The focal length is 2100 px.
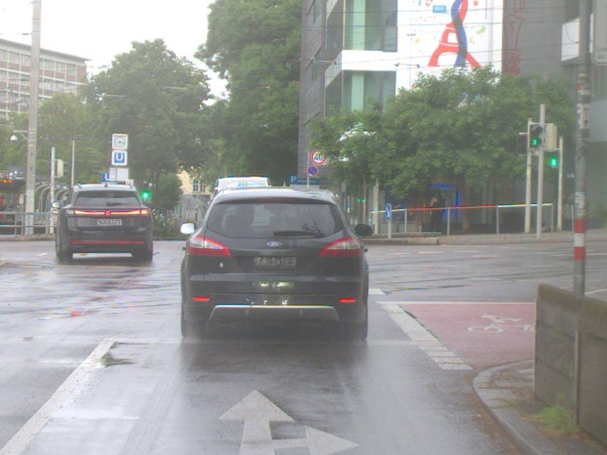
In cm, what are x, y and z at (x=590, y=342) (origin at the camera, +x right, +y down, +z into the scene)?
(171, 68, 1258)

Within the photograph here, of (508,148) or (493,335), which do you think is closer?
(493,335)

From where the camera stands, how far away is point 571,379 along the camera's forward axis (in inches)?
528

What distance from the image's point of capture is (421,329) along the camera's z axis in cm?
2114

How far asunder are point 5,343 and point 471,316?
659cm

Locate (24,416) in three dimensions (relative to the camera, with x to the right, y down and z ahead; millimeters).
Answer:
(-1730, 1166, 12987)

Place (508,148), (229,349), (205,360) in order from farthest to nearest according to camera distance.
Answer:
(508,148) → (229,349) → (205,360)

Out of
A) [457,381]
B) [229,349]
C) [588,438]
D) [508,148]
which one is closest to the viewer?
[588,438]

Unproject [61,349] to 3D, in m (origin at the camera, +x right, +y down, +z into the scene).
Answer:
(-2.10, 1.06, 18.24)

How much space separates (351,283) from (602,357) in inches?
284

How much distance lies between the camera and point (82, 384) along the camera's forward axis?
1547cm

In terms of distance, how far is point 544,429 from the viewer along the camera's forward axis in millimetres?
12023

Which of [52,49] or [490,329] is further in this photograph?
[52,49]

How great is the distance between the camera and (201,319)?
1938 cm

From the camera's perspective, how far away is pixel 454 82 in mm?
74360

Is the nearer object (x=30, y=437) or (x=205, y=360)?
(x=30, y=437)

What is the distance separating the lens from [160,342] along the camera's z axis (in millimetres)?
19106

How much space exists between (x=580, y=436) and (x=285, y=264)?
24.5 feet

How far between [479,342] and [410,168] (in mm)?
53727

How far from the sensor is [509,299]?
27143 millimetres

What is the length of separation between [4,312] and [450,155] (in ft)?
167

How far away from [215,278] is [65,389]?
15.5ft

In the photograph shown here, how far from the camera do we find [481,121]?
7311 centimetres
